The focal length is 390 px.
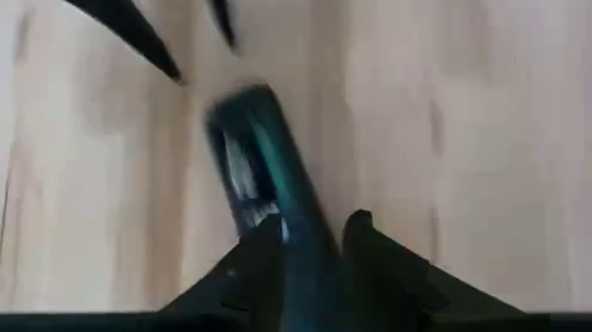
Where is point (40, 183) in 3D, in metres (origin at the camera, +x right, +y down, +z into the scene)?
(-0.162, 0.011, 0.235)

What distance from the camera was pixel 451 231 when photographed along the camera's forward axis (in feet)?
0.559

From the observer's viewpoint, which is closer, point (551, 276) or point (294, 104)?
point (551, 276)

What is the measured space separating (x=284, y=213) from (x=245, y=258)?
0.099m

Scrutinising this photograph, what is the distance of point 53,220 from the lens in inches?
8.97

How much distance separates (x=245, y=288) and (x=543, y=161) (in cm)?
15.2

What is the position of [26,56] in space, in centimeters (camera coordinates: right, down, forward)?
(-18.5, -7.5, 25.3)

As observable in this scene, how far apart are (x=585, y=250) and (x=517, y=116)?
5.9cm

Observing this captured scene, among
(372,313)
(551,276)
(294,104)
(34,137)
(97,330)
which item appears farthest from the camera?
(34,137)

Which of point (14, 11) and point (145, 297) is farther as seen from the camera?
point (14, 11)

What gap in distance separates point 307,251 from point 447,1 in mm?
133

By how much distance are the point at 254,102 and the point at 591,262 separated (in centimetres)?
15.6

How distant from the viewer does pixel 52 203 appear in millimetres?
230

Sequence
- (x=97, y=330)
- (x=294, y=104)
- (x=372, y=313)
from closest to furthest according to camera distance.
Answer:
(x=97, y=330) < (x=372, y=313) < (x=294, y=104)

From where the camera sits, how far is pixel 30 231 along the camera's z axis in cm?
23.1

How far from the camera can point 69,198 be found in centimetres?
22.7

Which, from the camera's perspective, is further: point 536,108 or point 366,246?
point 536,108

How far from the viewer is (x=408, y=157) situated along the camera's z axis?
17.9 cm

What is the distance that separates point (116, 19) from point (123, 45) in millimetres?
74

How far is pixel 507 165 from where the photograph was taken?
16.8cm

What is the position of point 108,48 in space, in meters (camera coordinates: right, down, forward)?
(-0.118, -0.074, 0.235)

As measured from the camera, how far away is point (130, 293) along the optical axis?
207 millimetres

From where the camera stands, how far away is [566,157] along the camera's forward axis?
6.44 inches
